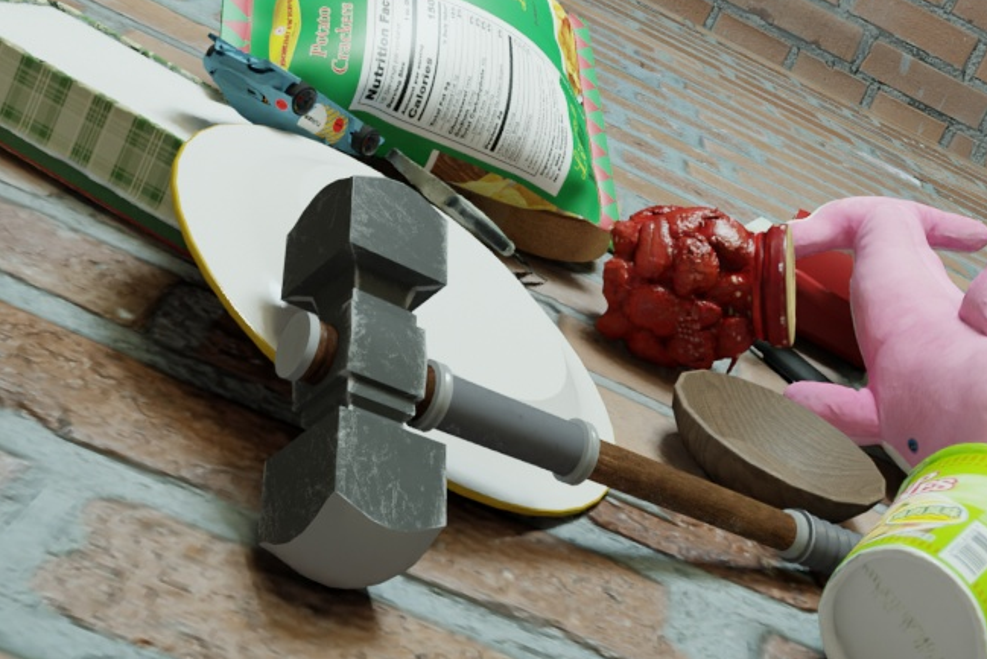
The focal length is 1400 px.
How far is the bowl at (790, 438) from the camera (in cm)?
69.3
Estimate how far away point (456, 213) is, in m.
0.746
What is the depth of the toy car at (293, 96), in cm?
67.7
